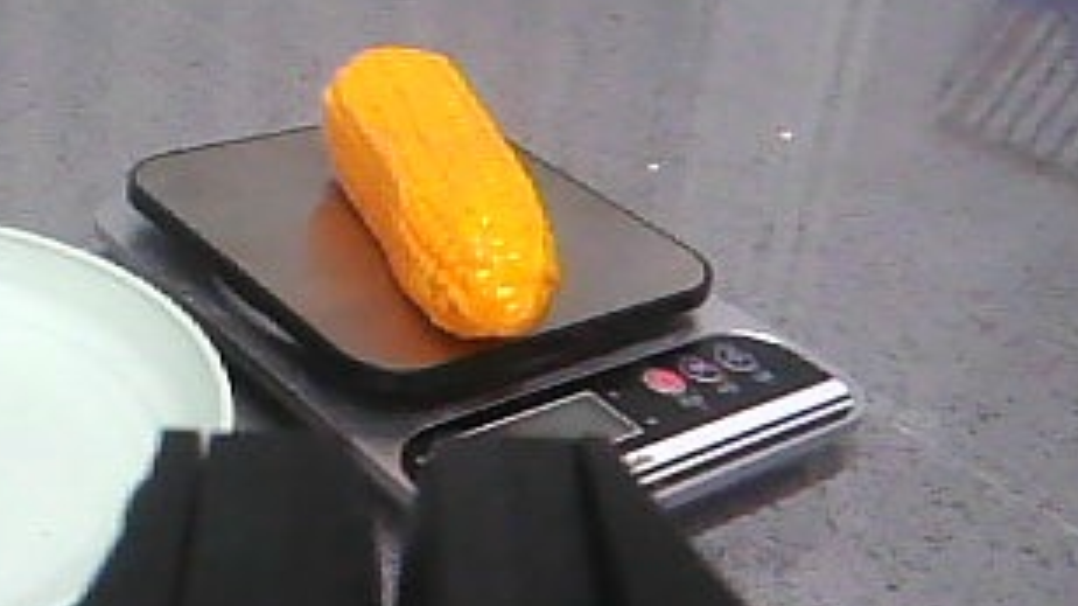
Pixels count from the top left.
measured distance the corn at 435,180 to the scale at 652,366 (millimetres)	78
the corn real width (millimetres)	45
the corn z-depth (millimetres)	462
